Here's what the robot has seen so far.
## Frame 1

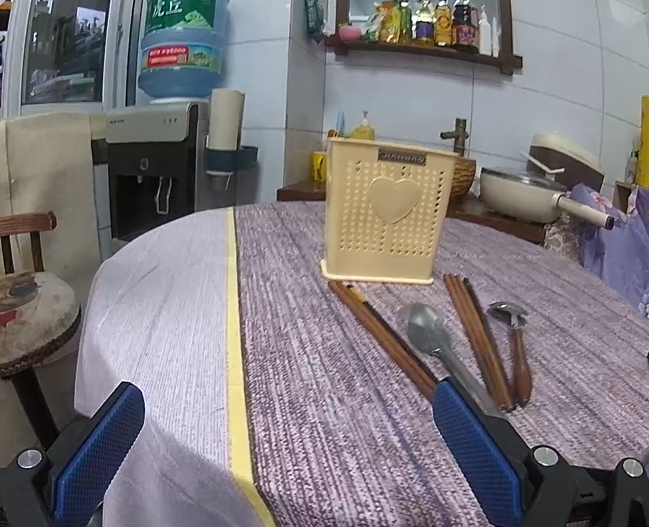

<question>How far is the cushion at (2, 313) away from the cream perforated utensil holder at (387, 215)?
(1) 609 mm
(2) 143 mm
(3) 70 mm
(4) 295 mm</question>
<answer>(1)</answer>
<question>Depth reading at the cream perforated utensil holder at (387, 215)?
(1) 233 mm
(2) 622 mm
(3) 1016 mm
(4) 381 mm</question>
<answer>(4)</answer>
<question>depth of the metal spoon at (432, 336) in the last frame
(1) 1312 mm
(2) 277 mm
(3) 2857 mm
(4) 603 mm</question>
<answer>(2)</answer>
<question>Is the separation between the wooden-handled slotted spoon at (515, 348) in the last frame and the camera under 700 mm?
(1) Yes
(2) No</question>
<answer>(1)</answer>
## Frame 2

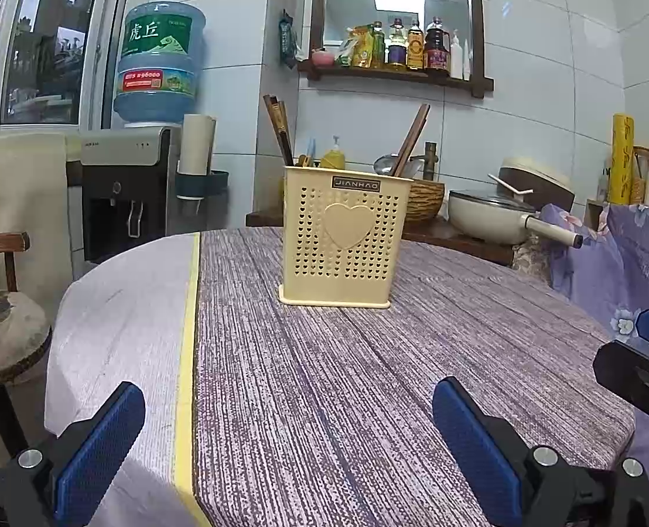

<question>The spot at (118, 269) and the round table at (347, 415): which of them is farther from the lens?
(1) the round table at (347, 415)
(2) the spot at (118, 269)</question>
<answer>(2)</answer>
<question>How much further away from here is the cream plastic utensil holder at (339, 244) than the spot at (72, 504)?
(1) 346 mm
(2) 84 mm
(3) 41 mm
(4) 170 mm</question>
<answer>(1)</answer>
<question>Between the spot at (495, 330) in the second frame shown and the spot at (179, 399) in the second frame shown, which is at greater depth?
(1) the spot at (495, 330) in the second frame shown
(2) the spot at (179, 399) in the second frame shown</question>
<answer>(1)</answer>
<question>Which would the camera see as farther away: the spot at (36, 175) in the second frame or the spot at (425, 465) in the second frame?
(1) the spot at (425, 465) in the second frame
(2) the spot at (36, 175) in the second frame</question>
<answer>(2)</answer>
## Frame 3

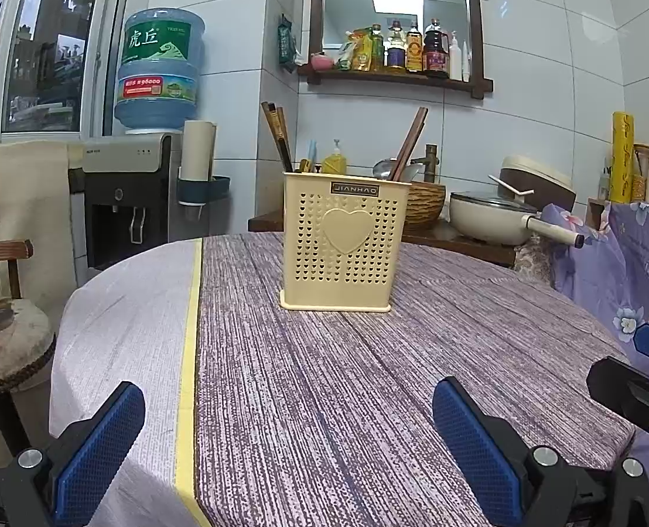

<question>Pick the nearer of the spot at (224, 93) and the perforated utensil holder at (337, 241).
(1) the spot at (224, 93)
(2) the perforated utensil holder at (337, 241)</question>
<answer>(2)</answer>
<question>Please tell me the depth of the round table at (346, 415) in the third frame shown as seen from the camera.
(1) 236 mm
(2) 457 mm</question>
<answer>(1)</answer>
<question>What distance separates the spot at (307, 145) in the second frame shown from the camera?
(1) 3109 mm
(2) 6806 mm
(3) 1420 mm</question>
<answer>(3)</answer>
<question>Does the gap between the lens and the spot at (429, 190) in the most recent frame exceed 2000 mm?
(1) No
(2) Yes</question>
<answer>(1)</answer>
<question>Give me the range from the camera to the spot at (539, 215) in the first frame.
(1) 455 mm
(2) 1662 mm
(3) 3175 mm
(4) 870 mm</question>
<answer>(4)</answer>
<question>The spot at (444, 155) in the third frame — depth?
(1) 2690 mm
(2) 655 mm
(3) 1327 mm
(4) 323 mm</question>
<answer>(3)</answer>
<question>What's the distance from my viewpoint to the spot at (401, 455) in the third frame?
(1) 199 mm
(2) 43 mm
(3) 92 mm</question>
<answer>(1)</answer>
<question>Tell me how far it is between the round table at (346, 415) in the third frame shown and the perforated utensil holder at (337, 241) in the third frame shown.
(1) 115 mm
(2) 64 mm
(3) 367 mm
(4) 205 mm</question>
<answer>(4)</answer>
